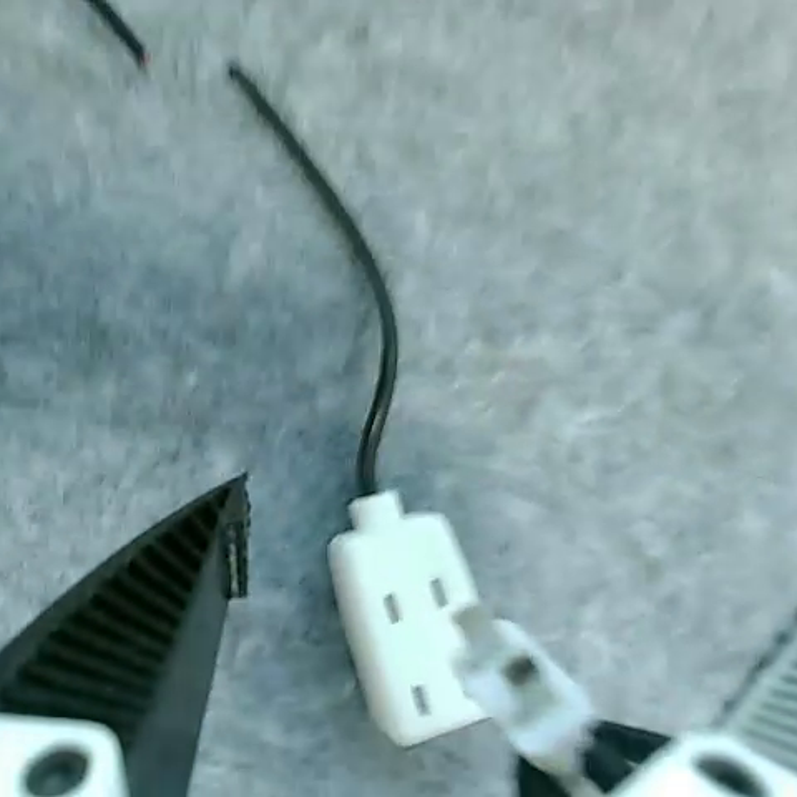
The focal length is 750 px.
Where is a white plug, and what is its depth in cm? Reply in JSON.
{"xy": [400, 573], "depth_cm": 18.0}
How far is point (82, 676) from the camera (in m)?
0.09
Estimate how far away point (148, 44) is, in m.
0.28
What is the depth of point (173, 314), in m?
0.24
